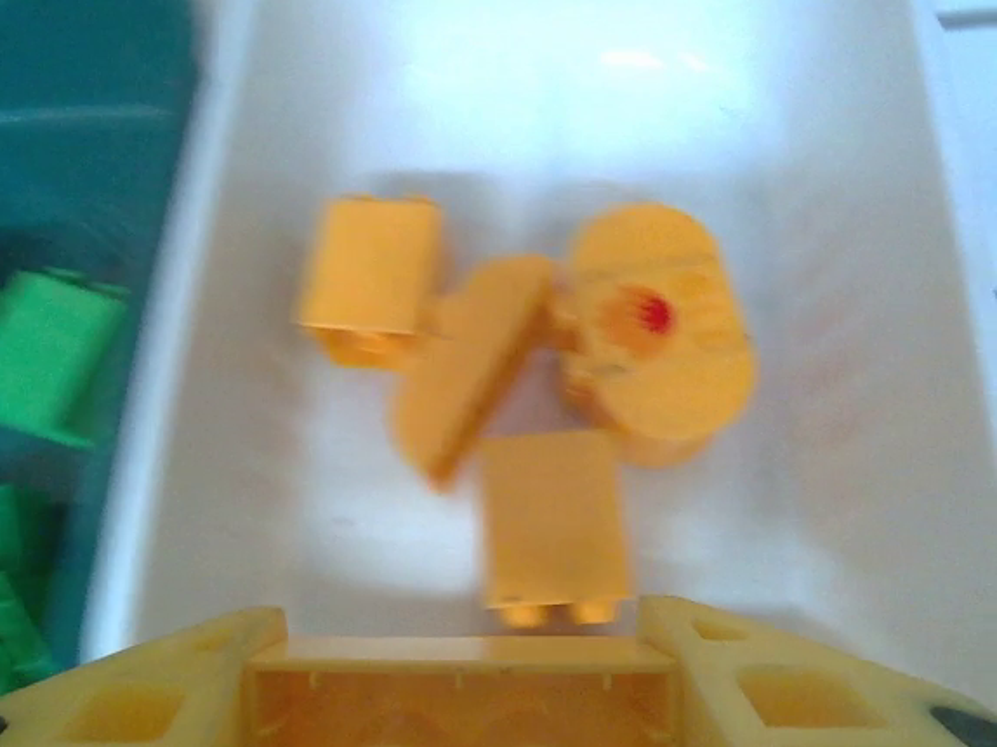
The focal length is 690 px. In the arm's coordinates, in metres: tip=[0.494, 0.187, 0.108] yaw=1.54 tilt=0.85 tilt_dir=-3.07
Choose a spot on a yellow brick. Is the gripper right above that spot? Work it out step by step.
Yellow brick: at (459, 713)
Spot straight below the gripper: (455, 642)
Offset right in the picture ~ 0.002 m
Offset up in the picture ~ -0.008 m
Picture right, in the arm's axes = (cos(yaw), sin(yaw)) = (cos(1.54), sin(1.54)) = (0.031, 1.000)
Picture up, in the arm's axes = (-sin(yaw), cos(yaw)) = (-1.000, 0.031)
Move = offset right * picture right + offset up * picture up = 0.002 * (0.031, 1.000) + (-0.008) * (-1.000, 0.031) = (0.008, 0.002) m
Target = tip + move = (0.494, 0.187) + (0.008, 0.002) = (0.502, 0.189) m
Distance to move = sqrt(0.008**2 + 0.002**2) = 0.008 m
Lined up (within 0.02 m)? 0.008 < 0.02, so yes
